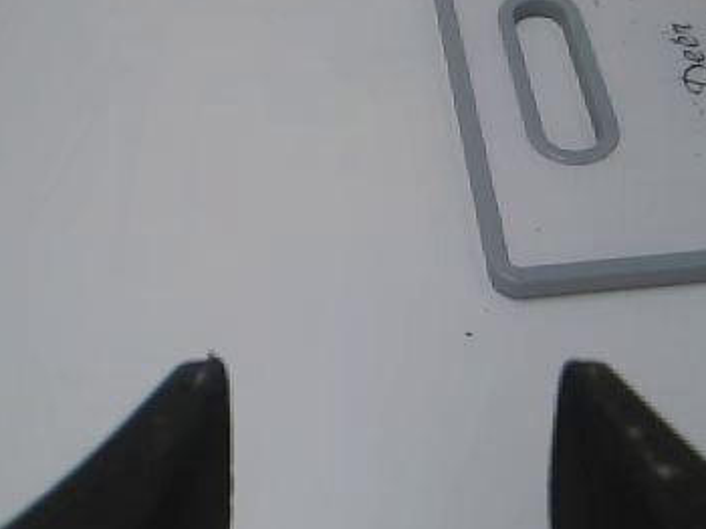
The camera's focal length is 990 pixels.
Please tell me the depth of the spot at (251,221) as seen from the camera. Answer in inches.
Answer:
16.4 inches
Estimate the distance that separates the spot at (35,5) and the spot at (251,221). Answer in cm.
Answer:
18.6 centimeters
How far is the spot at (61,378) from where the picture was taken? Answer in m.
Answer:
0.381 meters
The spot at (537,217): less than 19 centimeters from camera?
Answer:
No
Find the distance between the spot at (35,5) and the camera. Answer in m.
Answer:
0.502 meters
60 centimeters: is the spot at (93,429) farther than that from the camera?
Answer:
No
